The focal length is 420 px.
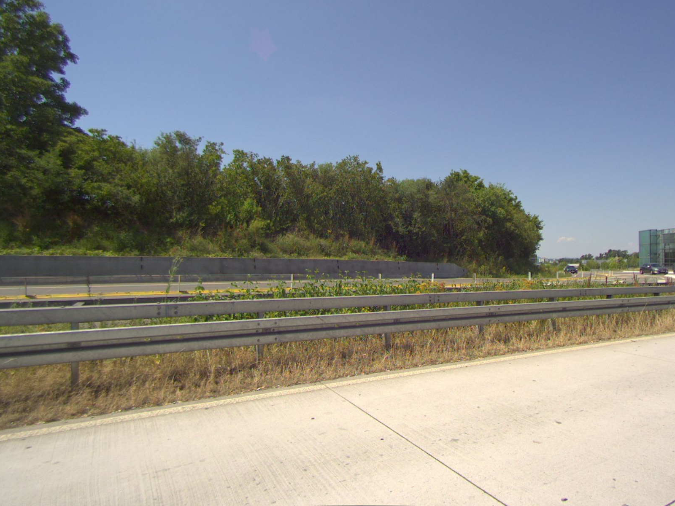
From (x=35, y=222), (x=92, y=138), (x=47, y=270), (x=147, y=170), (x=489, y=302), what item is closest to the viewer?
(x=489, y=302)

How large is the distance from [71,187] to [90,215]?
2348mm

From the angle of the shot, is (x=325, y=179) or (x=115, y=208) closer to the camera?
(x=115, y=208)

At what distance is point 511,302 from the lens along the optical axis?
7271mm

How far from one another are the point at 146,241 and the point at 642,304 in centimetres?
1947

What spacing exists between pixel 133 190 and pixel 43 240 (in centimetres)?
402

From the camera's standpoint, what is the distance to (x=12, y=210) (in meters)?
18.8

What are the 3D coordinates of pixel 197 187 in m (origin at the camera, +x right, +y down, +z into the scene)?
(-7.72, -3.51, 23.66)

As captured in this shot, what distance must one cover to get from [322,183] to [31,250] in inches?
632

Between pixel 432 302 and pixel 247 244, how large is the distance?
51.5 ft

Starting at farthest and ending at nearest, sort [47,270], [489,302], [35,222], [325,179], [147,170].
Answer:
[325,179], [147,170], [35,222], [47,270], [489,302]

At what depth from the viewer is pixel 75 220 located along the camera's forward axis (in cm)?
1881

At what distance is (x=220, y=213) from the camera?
890 inches

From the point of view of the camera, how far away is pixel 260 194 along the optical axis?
1088 inches

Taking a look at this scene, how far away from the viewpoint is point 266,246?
2264 cm

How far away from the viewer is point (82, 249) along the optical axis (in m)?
17.9

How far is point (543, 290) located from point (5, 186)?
21.7m

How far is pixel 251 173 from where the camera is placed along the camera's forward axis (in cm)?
2619

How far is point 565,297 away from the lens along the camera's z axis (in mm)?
8579

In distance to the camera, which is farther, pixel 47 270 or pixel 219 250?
pixel 219 250

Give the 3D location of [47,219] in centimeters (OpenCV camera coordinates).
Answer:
(-1257, -141, 1901)

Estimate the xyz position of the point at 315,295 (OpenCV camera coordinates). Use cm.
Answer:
(-35, 69, 696)

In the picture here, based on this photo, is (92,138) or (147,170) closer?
(92,138)
